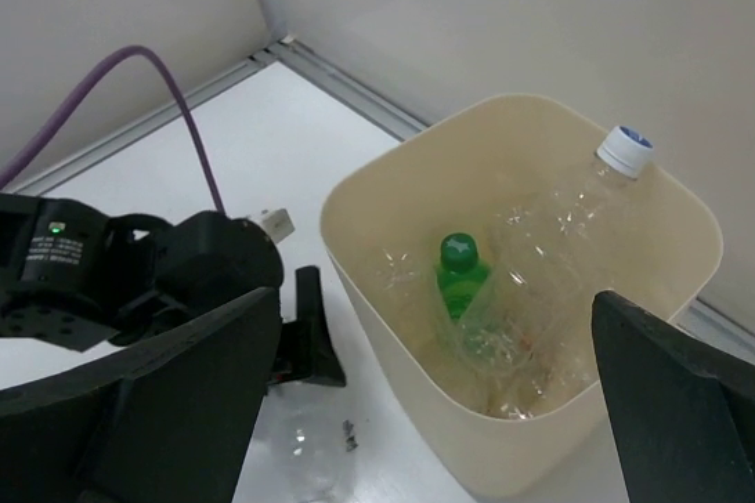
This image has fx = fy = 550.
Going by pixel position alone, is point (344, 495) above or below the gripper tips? below
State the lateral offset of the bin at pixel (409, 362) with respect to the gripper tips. left by 19 mm
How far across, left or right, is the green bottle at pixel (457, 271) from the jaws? right by 6 mm
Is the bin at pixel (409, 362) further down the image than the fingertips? yes
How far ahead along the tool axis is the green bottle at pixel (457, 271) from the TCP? approx. 183 mm
